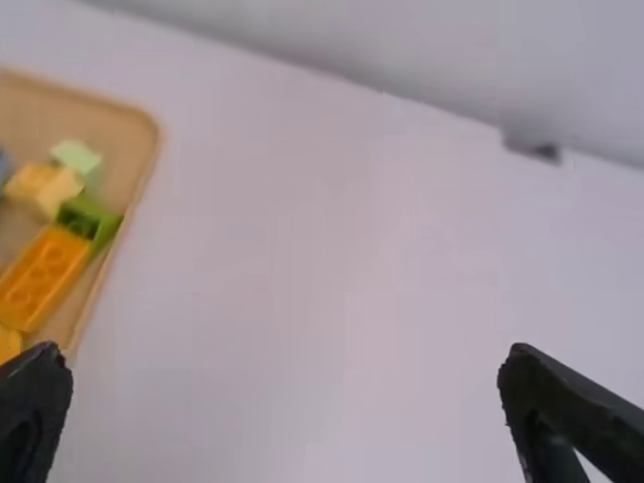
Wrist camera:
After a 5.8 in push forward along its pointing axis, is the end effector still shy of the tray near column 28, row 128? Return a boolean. true
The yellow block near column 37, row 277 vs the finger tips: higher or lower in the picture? higher
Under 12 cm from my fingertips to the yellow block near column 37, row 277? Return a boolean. false
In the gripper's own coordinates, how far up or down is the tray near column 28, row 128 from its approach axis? 1.4 in down
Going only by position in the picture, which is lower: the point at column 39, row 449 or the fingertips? the point at column 39, row 449
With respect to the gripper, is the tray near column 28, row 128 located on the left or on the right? left
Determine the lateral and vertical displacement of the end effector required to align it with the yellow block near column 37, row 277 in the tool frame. 5.9 in left, then 3.8 in down
